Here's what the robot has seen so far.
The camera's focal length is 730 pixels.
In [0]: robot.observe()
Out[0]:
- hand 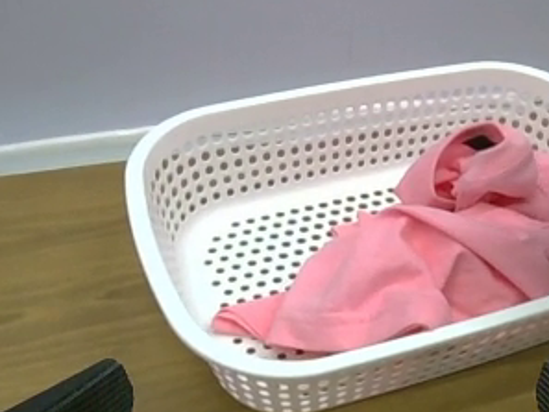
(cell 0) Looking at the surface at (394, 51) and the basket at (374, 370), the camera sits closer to the basket at (374, 370).
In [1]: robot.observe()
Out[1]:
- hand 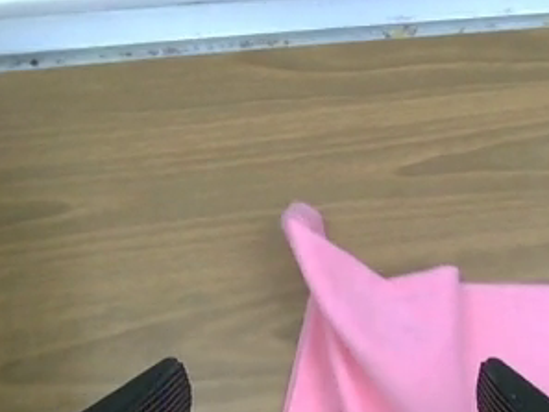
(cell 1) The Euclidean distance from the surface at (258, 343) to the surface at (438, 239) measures four inches.
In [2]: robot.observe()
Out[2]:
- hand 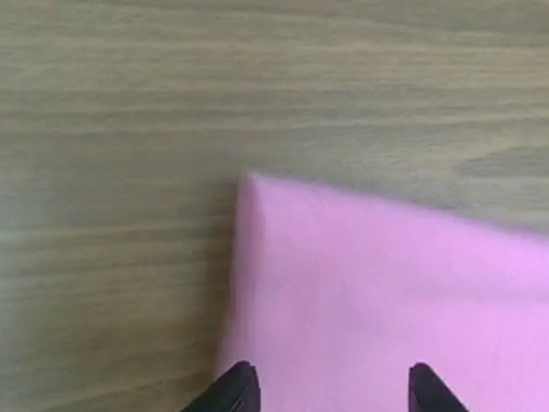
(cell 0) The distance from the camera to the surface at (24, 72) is twenty-four inches.
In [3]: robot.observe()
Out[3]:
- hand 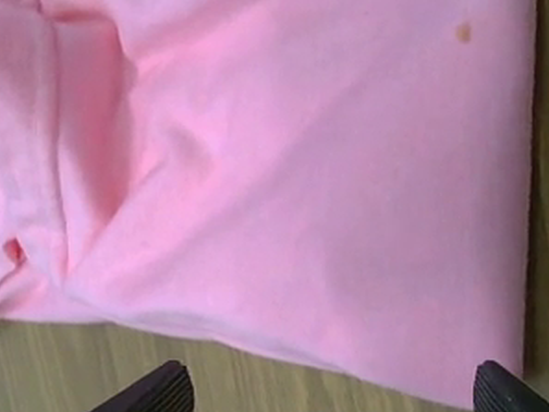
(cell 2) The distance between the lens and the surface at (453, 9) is nine inches.
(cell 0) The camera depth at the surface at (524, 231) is seventeen inches.
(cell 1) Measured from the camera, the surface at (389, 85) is fourteen inches away.
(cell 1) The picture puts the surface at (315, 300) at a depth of twelve inches.
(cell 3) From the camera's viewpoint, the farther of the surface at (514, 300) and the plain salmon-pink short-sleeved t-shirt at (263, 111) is the plain salmon-pink short-sleeved t-shirt at (263, 111).
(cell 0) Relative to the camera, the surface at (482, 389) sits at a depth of eighteen inches.
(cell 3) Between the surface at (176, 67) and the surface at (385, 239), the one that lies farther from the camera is the surface at (176, 67).
